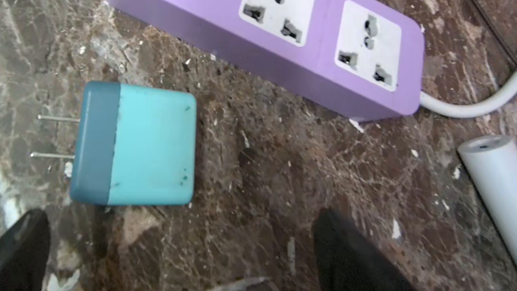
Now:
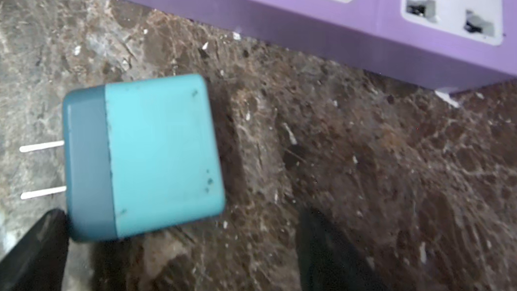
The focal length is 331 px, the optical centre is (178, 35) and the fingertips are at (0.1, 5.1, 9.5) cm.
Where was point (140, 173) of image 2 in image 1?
[135, 159]
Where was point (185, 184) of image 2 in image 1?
[166, 175]
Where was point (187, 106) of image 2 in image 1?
[180, 115]
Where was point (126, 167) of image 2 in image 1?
[125, 151]
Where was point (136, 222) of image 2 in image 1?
[125, 195]
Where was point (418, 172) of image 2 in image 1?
[331, 177]
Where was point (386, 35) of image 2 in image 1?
[323, 74]
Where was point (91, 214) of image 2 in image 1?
[91, 182]
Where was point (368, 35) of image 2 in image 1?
[311, 72]
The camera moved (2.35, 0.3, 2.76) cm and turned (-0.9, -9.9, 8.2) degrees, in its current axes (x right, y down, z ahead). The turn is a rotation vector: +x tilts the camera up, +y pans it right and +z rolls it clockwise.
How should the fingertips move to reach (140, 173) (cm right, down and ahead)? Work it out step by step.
Match in image 1: (135, 159)
Lens distortion: small
Corrected for the turn = (135, 159) rotated by (0.9, 9.9, -8.2) degrees = (210, 154)
Parallax in x = 210 - 140 = 70 px
Pixels from centre = 210 - 178 = 32 px
Depth = (focal length · move right - pixels from centre · move ahead) / parallax = (331 · 2.35 - 32 · 2.76) / 70 = (777.85 - 88.32) / 70 = 689.53 / 70 = 9.9 cm
Right of the camera ≈ -1.1 cm
Down from the camera ≈ 3.8 cm
Offset = (right, down, depth) - fingertips = (-1.1, 3.8, 9.9) - (0.1, 5.1, 9.5) = (-1.2, -1.3, 0.4) cm
Would the fingertips close on that exact spot? maybe
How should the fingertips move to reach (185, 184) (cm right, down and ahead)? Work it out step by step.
Match in image 1: (166, 175)
Lens distortion: small
Corrected for the turn = (166, 175) rotated by (0.9, 9.9, -8.2) degrees = (243, 167)
Parallax in x = 243 - 185 = 58 px
Pixels from centre = 243 - 178 = 65 px
Depth = (focal length · move right - pixels from centre · move ahead) / parallax = (331 · 2.35 - 65 · 2.76) / 58 = (777.85 - 179.4) / 58 = 598.45 / 58 = 10.3 cm
Right of the camera ≈ 0.2 cm
Down from the camera ≈ 4.3 cm
Offset = (right, down, depth) - fingertips = (0.2, 4.3, 10.3) - (0.1, 5.1, 9.5) = (0.1, -0.8, 0.8) cm
Would the fingertips close on that exact spot? maybe
